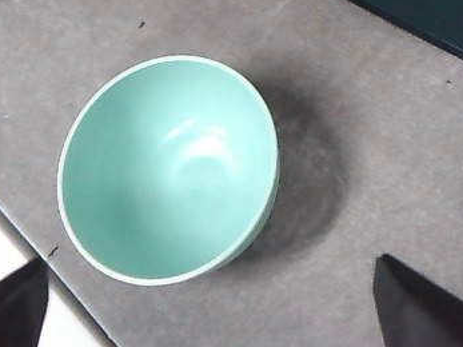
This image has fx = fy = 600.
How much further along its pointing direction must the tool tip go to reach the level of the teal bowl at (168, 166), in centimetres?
~22.5 cm

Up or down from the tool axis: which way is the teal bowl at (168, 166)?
down

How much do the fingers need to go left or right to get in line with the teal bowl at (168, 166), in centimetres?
2.6 cm left

